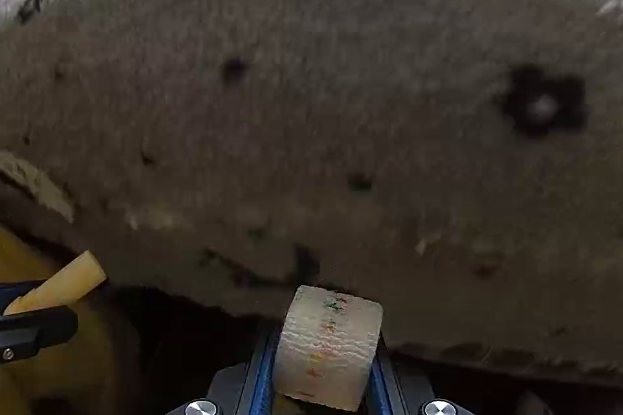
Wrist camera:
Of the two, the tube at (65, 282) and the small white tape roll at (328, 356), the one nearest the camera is the small white tape roll.
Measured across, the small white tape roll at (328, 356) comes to 0.025 meters.
